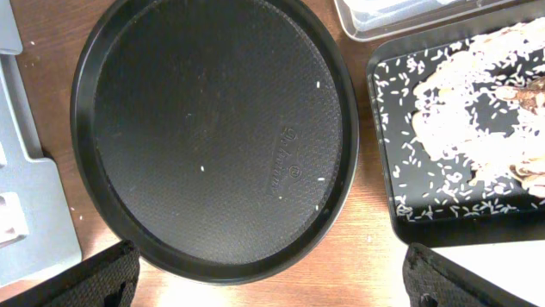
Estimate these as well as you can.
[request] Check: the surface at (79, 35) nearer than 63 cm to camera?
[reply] Yes
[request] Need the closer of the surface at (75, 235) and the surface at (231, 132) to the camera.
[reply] The nearer to the camera, of the surface at (75, 235) and the surface at (231, 132), is the surface at (231, 132).
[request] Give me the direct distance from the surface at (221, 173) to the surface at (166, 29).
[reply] The real-world distance between the surface at (221, 173) and the surface at (166, 29) is approximately 18.2 cm.
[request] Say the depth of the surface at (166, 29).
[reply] In this image, the depth of the surface at (166, 29) is roughly 32.7 cm.
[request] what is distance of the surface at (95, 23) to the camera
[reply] From where the picture was taken, the surface at (95, 23) is about 33.0 cm away.
